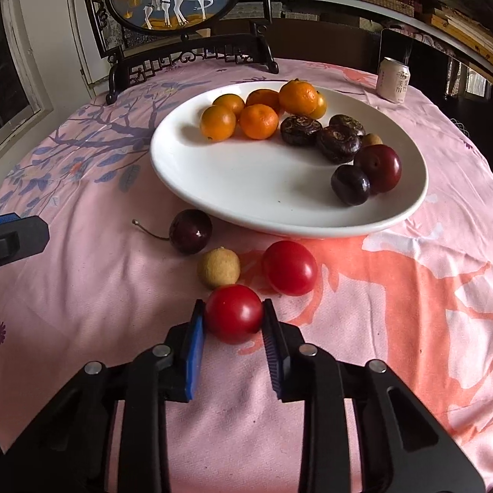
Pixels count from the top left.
For which would a laser rangefinder at the camera measure a longer light flight time: the red tomato at <290, 267> or the drink can at <397, 91>?
the drink can
If the camera faces along -z, as in OpenGL, which would have the larger z coordinate, the drink can at <397, 91> or the red tomato at <290, 267>?
the red tomato
Suppose the drink can at <397, 91> is centered in the frame; which way should the camera turn to center the red tomato at <290, 267> instead, right or left?
left
If the image were rotated 180 degrees, which side of the red tomato at <290, 267> would the drink can at <397, 91> be on, left or right?
left
